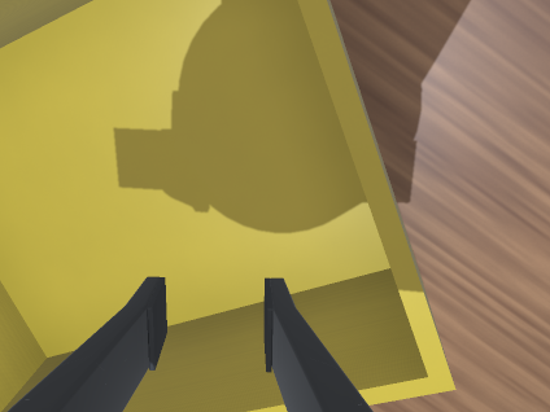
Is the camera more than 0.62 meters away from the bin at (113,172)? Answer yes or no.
No
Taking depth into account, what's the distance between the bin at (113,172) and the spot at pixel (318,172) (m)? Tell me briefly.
About 0.110 meters, straight-line.
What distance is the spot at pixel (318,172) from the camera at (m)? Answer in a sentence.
I'd say 0.251 meters.
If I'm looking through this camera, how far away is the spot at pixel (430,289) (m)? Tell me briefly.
0.270 meters, roughly.
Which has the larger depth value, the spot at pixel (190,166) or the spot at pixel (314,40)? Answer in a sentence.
I think the spot at pixel (190,166).
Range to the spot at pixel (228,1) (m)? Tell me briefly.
Maybe 0.227 meters.
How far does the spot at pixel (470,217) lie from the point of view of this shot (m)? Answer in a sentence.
That's 0.253 meters.
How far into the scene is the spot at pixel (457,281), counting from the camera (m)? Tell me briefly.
Somewhere near 0.267 meters.
